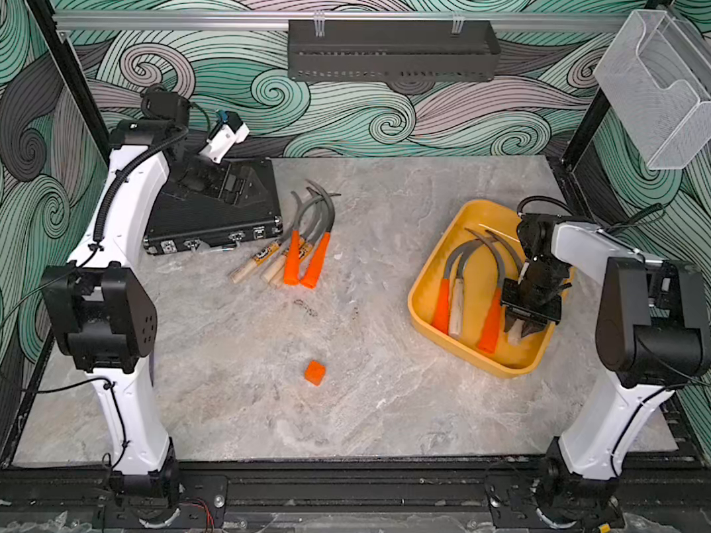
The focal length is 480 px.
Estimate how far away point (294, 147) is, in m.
1.249
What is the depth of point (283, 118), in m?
1.188
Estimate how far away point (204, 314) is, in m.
0.961
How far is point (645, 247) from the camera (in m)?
1.004
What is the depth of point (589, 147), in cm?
120.1
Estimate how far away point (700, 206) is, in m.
0.860
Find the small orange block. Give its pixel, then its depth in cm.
(313, 373), 86.0 cm
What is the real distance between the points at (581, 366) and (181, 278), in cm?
80.0
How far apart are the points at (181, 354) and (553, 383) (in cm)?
68.8
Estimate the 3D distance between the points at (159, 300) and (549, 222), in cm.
74.1
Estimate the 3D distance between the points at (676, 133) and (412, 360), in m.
0.590
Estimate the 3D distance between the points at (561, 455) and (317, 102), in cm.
83.9
